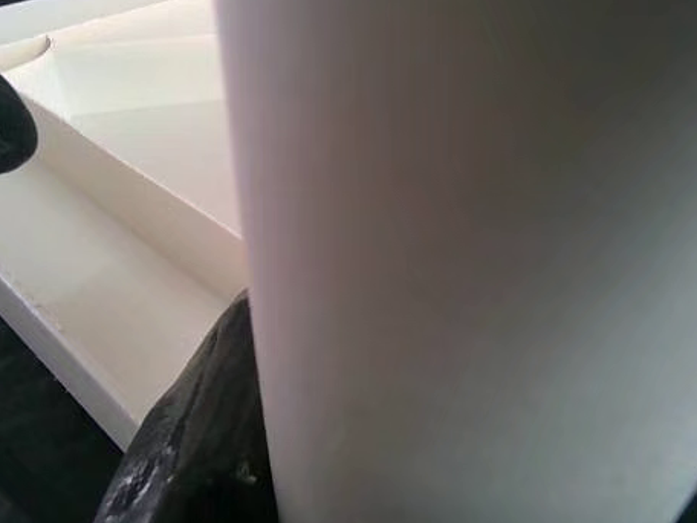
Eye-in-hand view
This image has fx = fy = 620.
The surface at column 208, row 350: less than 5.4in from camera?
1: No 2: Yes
2: Yes
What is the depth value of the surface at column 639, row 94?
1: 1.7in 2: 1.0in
1: 1.7in
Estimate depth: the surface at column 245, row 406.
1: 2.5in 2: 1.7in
1: 2.5in
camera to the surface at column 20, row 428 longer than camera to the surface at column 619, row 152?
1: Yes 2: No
1: Yes
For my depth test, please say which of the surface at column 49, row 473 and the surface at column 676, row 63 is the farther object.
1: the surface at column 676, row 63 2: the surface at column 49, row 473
2: the surface at column 49, row 473
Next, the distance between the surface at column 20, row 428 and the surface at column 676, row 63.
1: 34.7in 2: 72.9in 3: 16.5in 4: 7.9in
4: 7.9in
